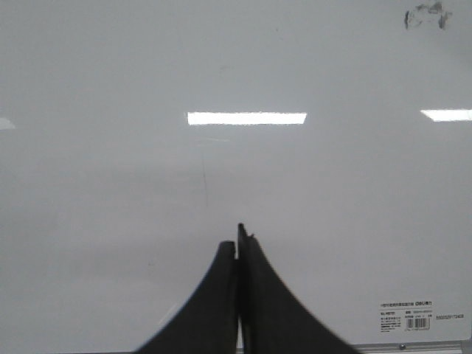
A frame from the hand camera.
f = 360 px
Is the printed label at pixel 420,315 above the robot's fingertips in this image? no
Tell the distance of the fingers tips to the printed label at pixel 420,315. 0.280m
